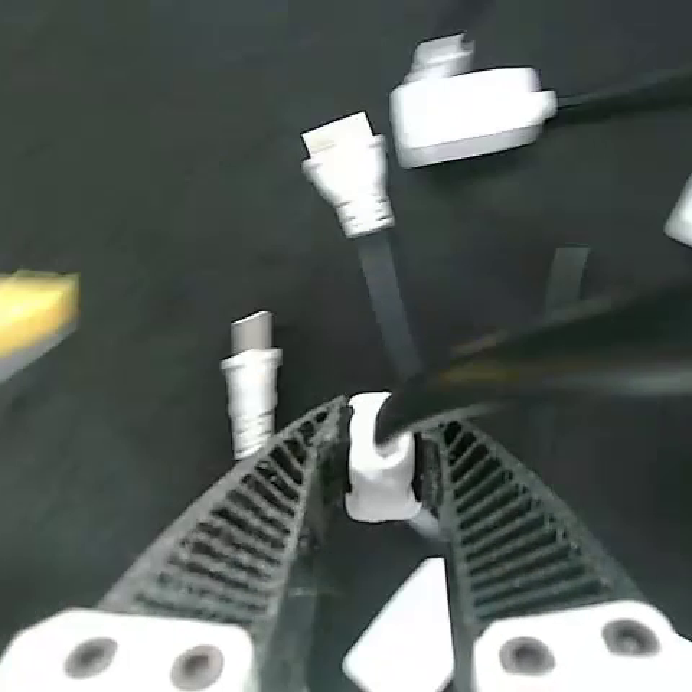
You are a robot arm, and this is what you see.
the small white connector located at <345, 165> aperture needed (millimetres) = 31
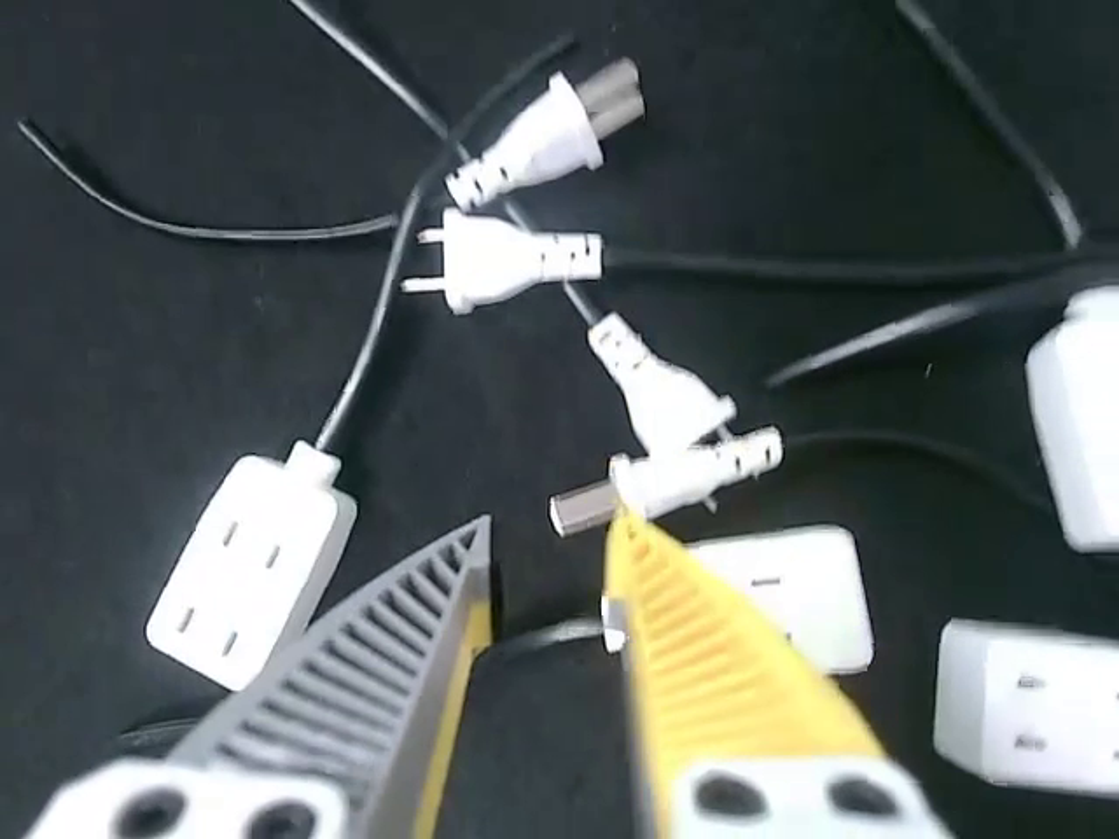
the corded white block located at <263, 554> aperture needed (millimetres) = 32
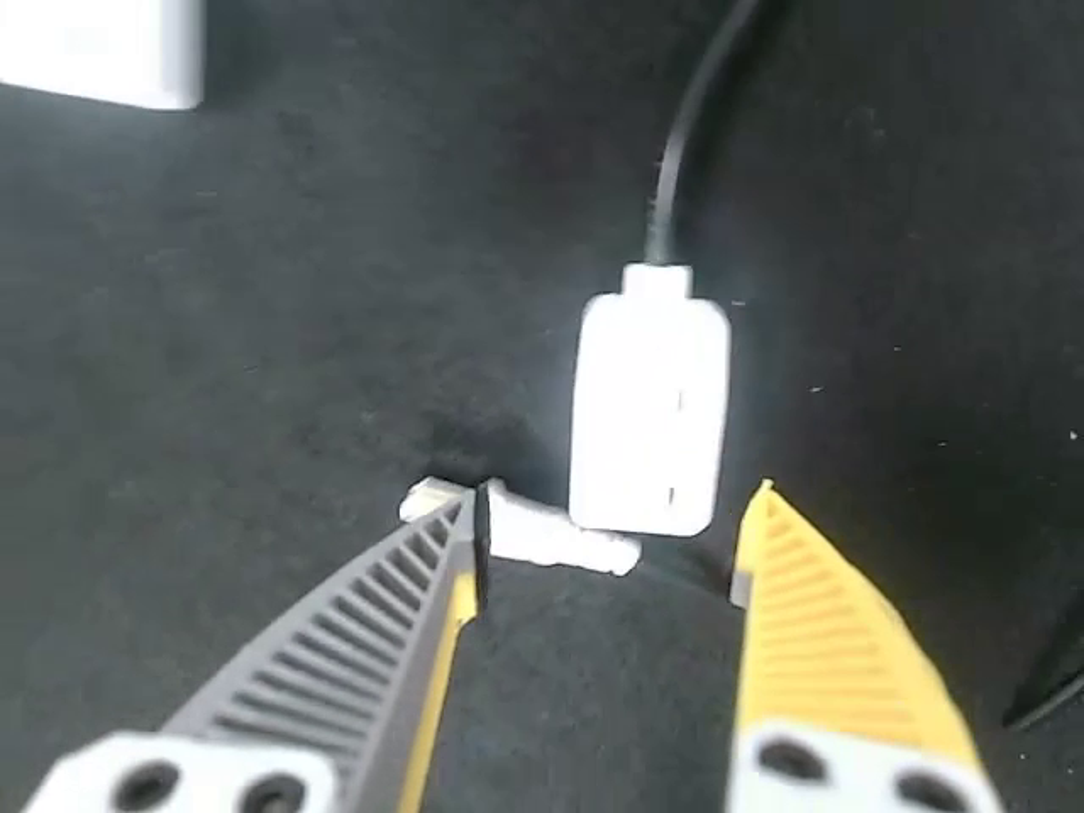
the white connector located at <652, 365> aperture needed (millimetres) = 28
